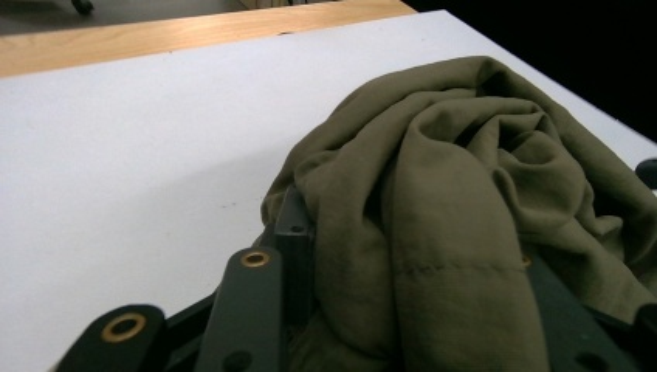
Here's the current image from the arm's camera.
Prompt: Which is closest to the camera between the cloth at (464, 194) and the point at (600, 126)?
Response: the cloth at (464, 194)

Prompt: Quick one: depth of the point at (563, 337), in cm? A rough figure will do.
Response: around 5 centimeters

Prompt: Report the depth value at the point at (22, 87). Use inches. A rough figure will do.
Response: around 9 inches

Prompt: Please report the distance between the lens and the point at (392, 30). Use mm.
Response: around 418 millimeters

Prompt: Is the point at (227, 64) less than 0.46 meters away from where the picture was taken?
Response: yes

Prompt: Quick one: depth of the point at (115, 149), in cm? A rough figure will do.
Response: around 22 centimeters

